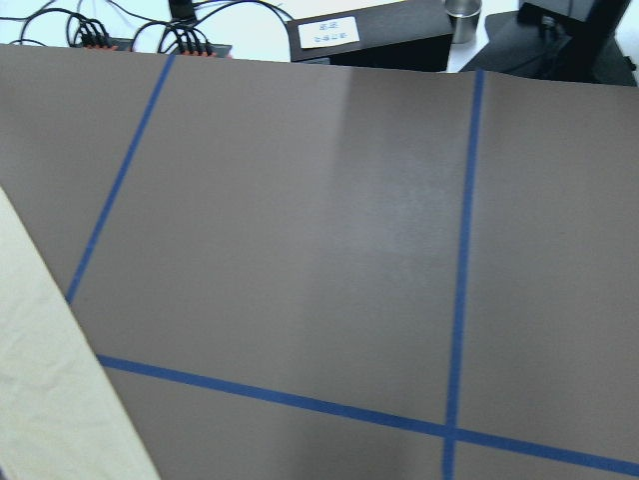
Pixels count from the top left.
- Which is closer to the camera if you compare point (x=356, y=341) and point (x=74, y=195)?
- point (x=356, y=341)
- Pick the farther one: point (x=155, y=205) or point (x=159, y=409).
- point (x=155, y=205)
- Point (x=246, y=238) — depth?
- 49.3 cm
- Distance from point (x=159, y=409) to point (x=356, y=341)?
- 19.5 cm
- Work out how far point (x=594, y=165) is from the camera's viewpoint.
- 47.8 cm
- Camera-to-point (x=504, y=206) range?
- 47.1 cm
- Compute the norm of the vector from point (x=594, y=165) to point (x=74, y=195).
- 57.8 cm
